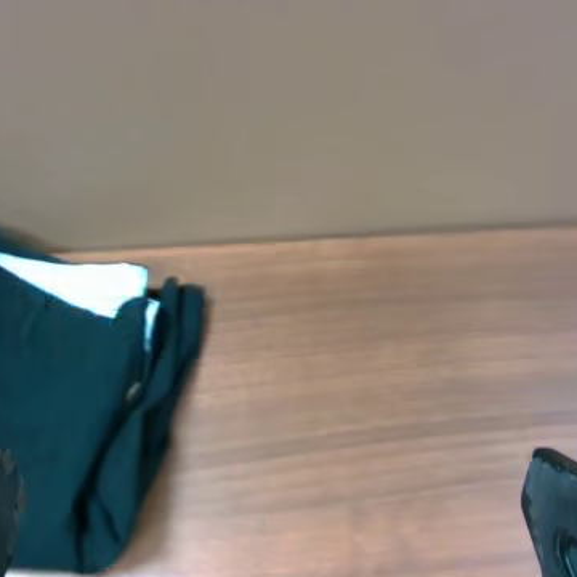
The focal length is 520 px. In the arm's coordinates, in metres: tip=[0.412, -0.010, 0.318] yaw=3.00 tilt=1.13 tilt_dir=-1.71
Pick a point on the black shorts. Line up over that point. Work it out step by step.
Black shorts: pixel (4, 399)
Spot straight below the gripper: below the image
Offset right in the image ≈ -0.221 m
Offset up in the image ≈ 0.157 m
Image right, in the arm's axes = (cos(yaw), sin(yaw)) = (cos(3.00), sin(3.00)) = (-0.990, 0.141)
Image up, in the arm's axes = (-sin(yaw), cos(yaw)) = (-0.141, -0.990)
Move = offset right × image right + offset up × image up = -0.221 × (-0.990, 0.141) + 0.157 × (-0.141, -0.990) = (0.197, -0.187) m
New position = tip + move = (0.412, -0.010) + (0.197, -0.187) = (0.609, -0.197) m
Distance to move = √(0.197² + (-0.187)²) = 0.272 m
Lined up to begin with (within 0.02 m)? 0.272 ≥ 0.02, so no
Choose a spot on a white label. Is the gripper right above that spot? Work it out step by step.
White label: pixel (76, 281)
Spot straight below the gripper: below the image
Offset right in the image ≈ -0.189 m
Offset up in the image ≈ 0.275 m
Image right, in the arm's axes = (cos(yaw), sin(yaw)) = (cos(3.00), sin(3.00)) = (-0.990, 0.141)
Image up, in the arm's axes = (-sin(yaw), cos(yaw)) = (-0.141, -0.990)
Move = offset right × image right + offset up × image up = -0.189 × (-0.990, 0.141) + 0.275 × (-0.141, -0.990) = (0.148, -0.299) m
New position = tip + move = (0.412, -0.010) + (0.148, -0.299) = (0.560, -0.309) m
Distance to move = √(0.148² + (-0.299)²) = 0.334 m
Lined up (within 0.02 m)? 0.334 ≥ 0.02, so no
